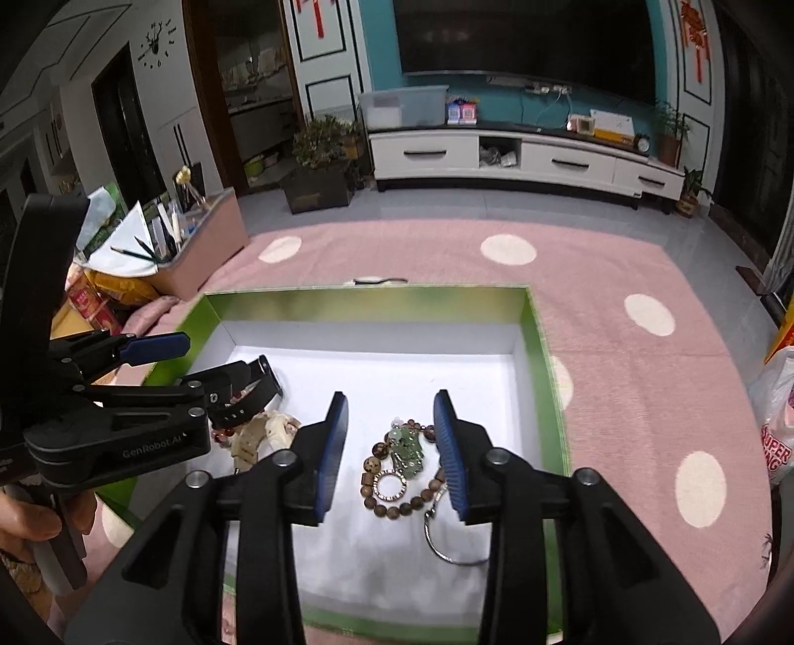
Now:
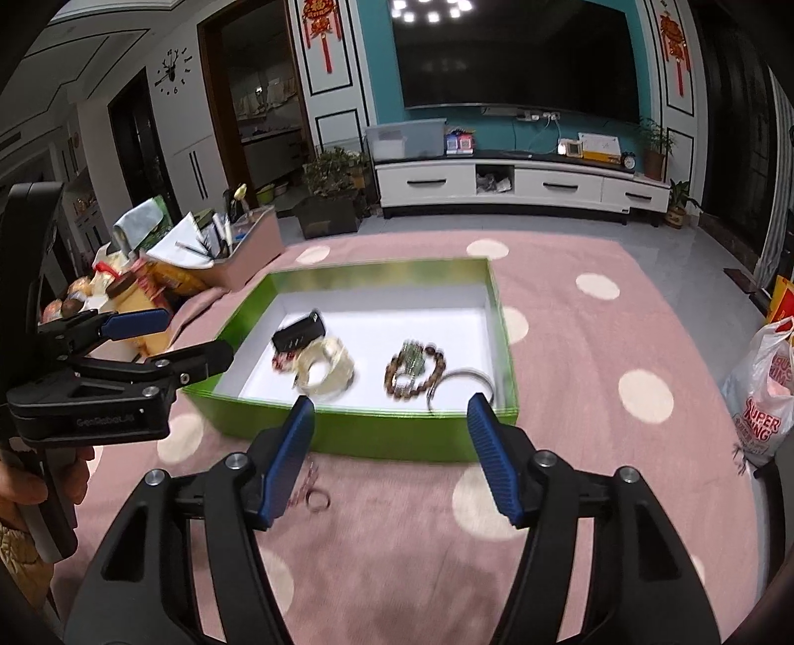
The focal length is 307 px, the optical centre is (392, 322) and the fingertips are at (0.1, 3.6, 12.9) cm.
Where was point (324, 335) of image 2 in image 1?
[278, 394]
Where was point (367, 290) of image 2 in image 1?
[346, 323]
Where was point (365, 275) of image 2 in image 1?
[345, 301]
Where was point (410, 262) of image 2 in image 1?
[412, 287]
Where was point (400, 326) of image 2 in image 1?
[391, 379]
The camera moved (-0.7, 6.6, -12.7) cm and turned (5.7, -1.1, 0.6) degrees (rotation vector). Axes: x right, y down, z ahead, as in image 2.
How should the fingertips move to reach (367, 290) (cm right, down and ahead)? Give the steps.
Match in image 1: (346, 323)
Lens distortion: small
Corrected for the turn = (346, 323) rotated by (-5.7, 1.1, -0.6) degrees = (352, 354)
Parallax in y = 354 - 290 = 64 px
Pixels from centre = 354 - 322 = 32 px
Depth = (focal length · move down - pixels from centre · move ahead) / parallax = (307 · 6.6 - 32 · (-12.7)) / 64 = (2026.2 - (-406.4)) / 64 = 2432.6 / 64 = 38.0 cm
Right of the camera = (x - centre x) · depth / focal length = (367 - 392) · 38.0 / 307 = -3.1 cm
Down from the camera = (y - centre y) · depth / focal length = (290 - 322) · 38.0 / 307 = -4.0 cm
Offset = (right, down, depth) - fingertips = (-3.1, -4.0, 38.0) - (0.1, 3.6, 12.9) = (-3.2, -7.6, 25.1) cm
Between the fingers? no
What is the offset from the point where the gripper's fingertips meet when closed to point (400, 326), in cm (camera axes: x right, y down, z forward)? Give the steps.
Match in image 1: (391, 379)
Lens distortion: small
Corrected for the turn = (391, 379) rotated by (-5.7, 1.1, -0.6) degrees = (398, 411)
Parallax in y = 411 - 326 = 85 px
Pixels from centre = 411 - 322 = 89 px
Depth = (focal length · move down - pixels from centre · move ahead) / parallax = (307 · 6.6 - 89 · (-12.7)) / 85 = (2026.2 - (-1130.3)) / 85 = 3156.5 / 85 = 37.1 cm
Right of the camera = (x - centre x) · depth / focal length = (400 - 392) · 37.1 / 307 = 1.0 cm
Down from the camera = (y - centre y) · depth / focal length = (326 - 322) · 37.1 / 307 = 0.5 cm
Offset = (right, down, depth) - fingertips = (1.0, 0.5, 37.1) - (0.1, 3.6, 12.9) = (0.9, -3.1, 24.2) cm
Between the fingers? no
